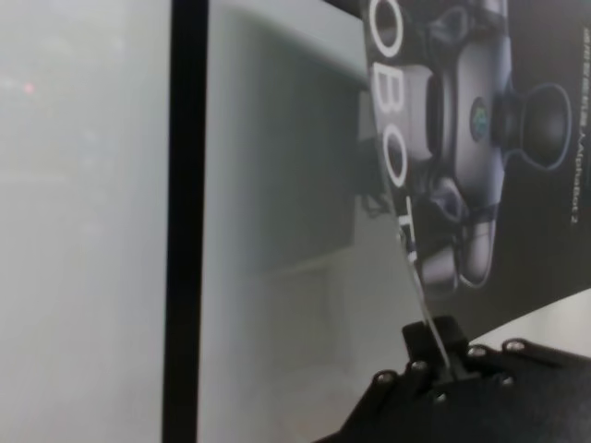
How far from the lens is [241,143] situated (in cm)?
20.3

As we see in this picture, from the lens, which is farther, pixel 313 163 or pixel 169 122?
pixel 313 163

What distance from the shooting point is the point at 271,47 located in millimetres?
211

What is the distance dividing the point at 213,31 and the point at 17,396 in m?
0.13

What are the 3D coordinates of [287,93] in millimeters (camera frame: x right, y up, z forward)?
(-6, 55, 220)

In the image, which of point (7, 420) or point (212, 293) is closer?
point (7, 420)

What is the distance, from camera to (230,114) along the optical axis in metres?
0.20

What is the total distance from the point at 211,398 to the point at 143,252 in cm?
6.3

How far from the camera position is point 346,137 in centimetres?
25.3

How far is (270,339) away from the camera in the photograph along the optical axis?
22.5 cm

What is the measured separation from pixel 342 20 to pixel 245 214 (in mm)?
100

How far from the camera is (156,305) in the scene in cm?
18.1

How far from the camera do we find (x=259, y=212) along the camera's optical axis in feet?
0.70

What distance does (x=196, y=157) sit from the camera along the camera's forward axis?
18.7cm

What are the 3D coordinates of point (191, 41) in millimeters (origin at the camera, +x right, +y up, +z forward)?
(-36, 62, 181)

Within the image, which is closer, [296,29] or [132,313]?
[132,313]

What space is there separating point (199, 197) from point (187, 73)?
4.1 cm

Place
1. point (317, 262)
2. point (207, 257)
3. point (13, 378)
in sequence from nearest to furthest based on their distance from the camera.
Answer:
point (13, 378)
point (207, 257)
point (317, 262)

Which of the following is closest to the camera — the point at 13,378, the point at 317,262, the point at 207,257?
the point at 13,378

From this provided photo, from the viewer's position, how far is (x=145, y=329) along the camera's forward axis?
0.587ft

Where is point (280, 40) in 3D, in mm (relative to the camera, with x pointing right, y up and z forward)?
(-8, 74, 215)

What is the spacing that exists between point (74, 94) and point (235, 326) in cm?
10.0

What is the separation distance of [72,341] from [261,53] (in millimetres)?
120
